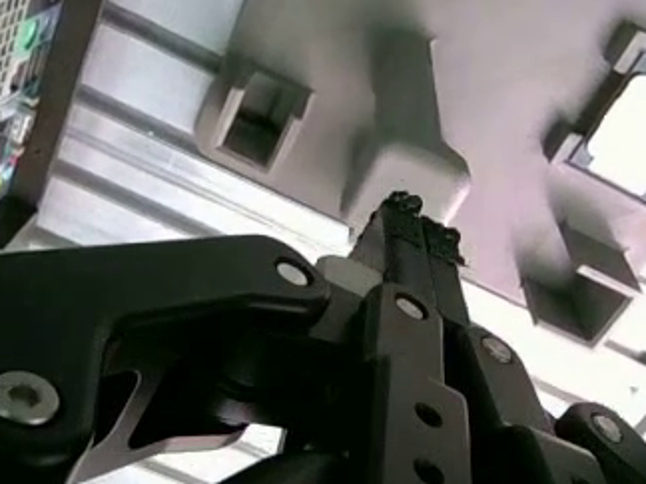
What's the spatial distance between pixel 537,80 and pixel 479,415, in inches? The distance is about 10.2 inches.
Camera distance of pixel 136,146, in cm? 37.5 centimetres.
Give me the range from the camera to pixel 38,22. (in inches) 12.3 inches from the camera.
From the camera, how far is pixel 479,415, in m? Around 0.108 metres.
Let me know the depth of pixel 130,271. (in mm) Approximately 98 millimetres.
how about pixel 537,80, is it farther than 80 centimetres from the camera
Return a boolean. False
